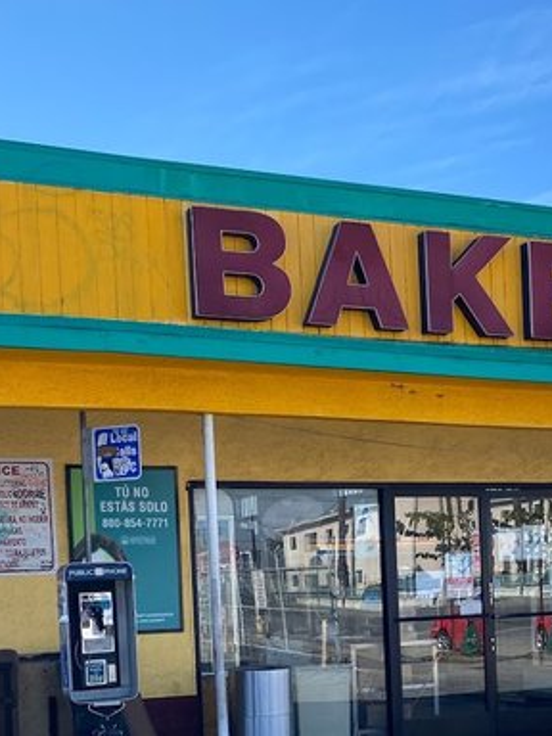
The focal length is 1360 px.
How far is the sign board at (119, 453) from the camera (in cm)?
815.6
